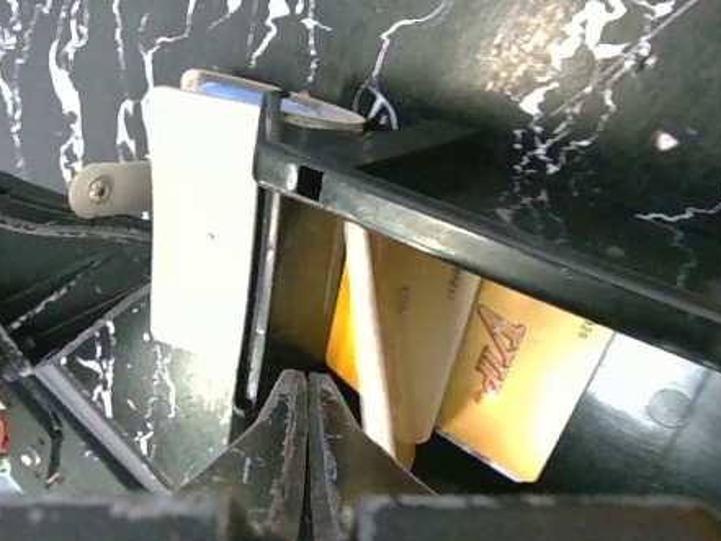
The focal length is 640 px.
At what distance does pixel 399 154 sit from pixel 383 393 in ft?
0.235

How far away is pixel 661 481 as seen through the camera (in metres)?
0.193

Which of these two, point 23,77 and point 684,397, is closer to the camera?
point 684,397

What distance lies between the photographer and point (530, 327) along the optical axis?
0.640 ft

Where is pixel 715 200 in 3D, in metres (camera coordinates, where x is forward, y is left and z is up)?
(0.171, -0.091, 0.018)

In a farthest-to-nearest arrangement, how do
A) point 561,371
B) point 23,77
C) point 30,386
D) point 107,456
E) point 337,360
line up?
1. point 30,386
2. point 107,456
3. point 23,77
4. point 337,360
5. point 561,371

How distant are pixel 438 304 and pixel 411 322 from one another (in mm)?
11

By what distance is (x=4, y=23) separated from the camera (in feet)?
1.056

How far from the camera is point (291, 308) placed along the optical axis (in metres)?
0.215

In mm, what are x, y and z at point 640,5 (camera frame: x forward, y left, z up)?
(168, -70, 66)

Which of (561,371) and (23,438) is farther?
(23,438)

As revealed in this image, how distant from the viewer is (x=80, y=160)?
31.8 cm

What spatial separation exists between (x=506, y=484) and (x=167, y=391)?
194 mm

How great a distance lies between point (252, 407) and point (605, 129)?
14.4cm

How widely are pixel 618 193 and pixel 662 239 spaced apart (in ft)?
0.093

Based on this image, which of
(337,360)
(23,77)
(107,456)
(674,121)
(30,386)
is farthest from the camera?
(30,386)

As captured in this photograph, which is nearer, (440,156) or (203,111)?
(440,156)

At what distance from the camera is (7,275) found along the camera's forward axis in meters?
0.225

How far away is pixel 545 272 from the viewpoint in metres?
0.117

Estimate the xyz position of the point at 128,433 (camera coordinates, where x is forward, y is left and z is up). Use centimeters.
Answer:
(37.1, 14.0, -9.8)

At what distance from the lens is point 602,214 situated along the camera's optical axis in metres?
0.172

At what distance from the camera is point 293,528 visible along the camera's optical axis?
6.7 cm
